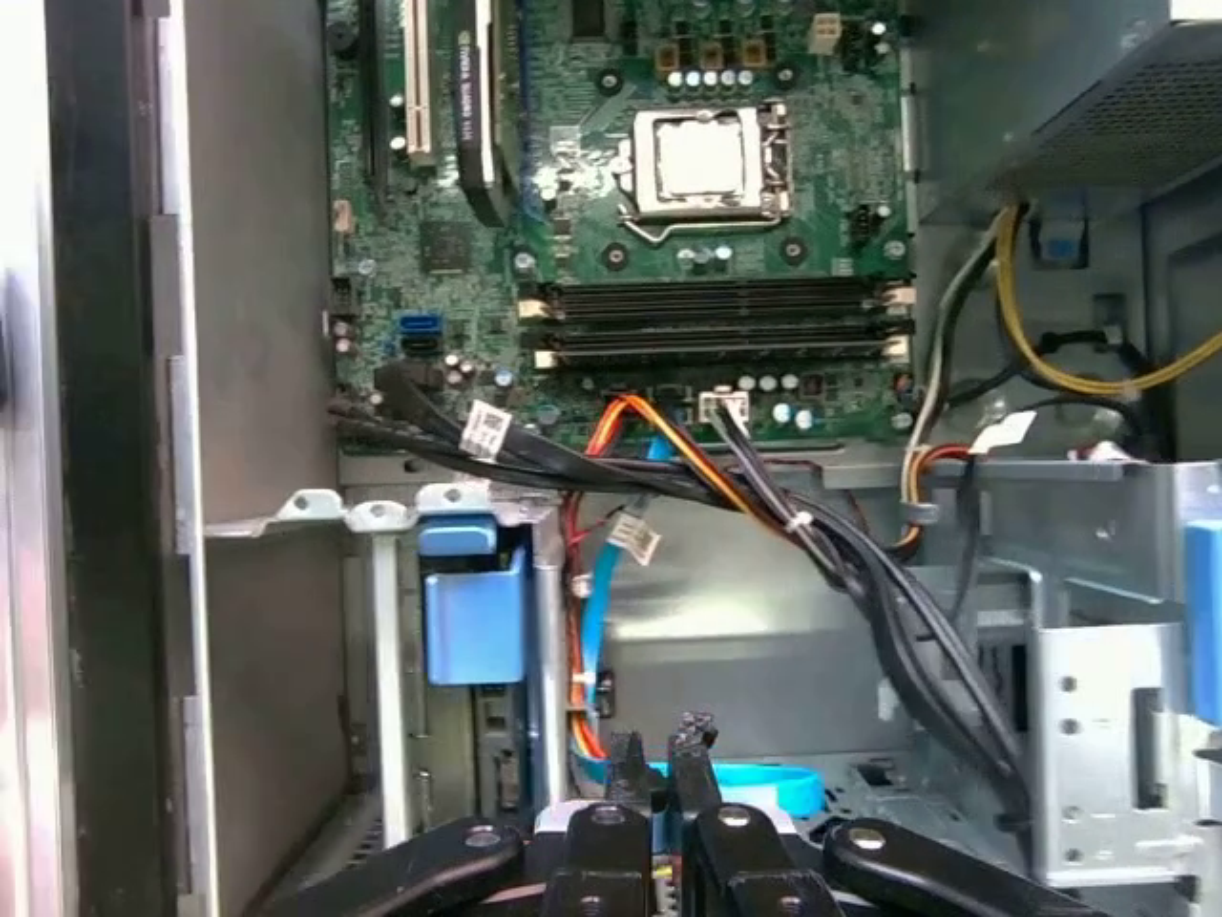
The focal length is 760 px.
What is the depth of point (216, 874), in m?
0.169
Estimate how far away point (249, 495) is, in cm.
23.1
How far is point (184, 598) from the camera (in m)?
0.167
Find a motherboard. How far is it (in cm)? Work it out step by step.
Position in the image: (600, 199)
Edge pixels: (333, 223), (907, 223)
Span in the image = 907 - 333 = 574 px
Real span ≈ 24.3 cm
Distance from the camera = focal length · real span / span in the image = 760 · 24.3 / 574 = 32.2 cm
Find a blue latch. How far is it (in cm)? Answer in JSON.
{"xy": [472, 610], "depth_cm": 18.0}
